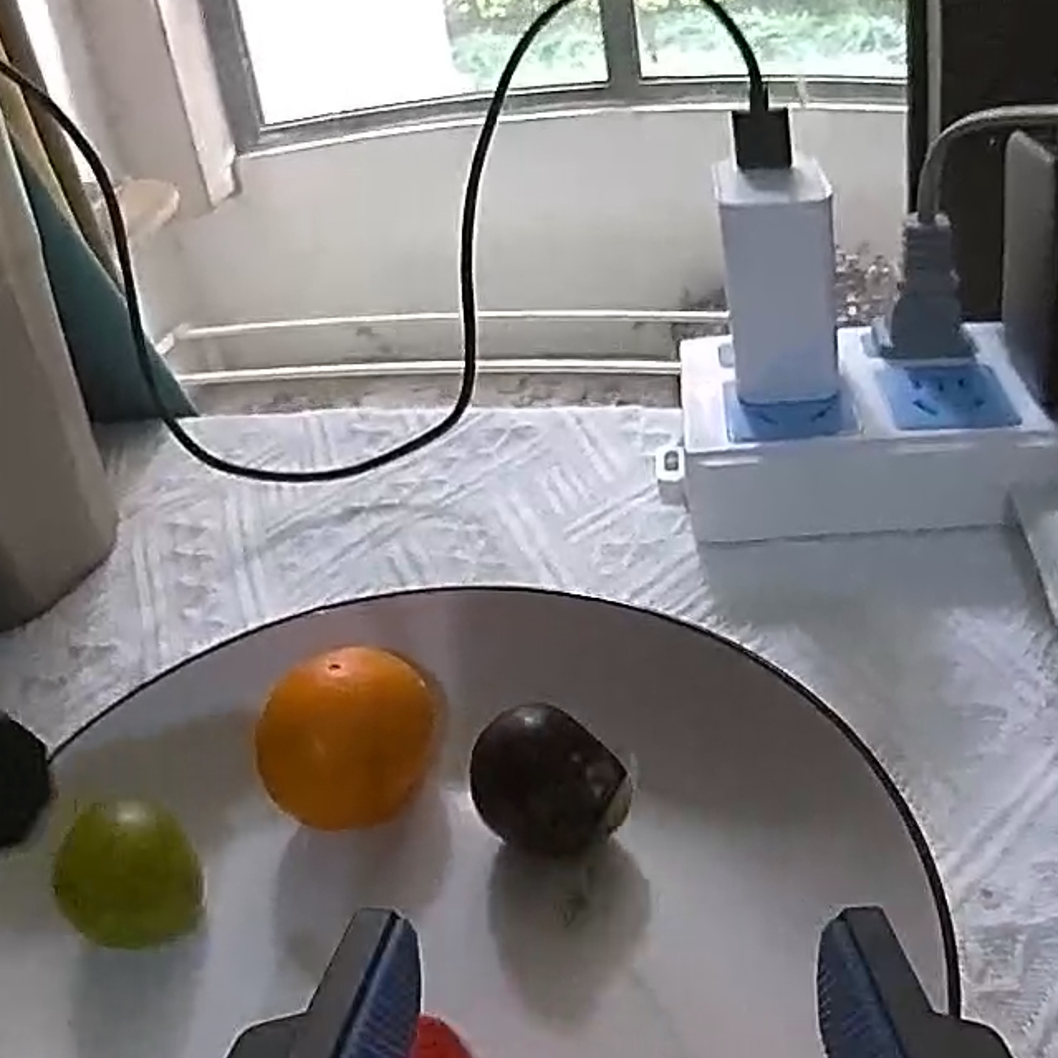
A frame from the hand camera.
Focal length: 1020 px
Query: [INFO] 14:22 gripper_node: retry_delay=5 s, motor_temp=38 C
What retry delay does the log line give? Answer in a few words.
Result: 5 seconds
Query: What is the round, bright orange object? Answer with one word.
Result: Orange
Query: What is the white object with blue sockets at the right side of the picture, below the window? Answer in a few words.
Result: A power strip
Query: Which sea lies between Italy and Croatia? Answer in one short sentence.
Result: The Adriatic Sea lies between Italy and Croatia.
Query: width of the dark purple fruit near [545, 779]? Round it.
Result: 0.03 m
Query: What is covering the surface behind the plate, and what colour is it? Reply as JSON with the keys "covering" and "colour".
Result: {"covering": "patterned cloth", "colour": "white"}
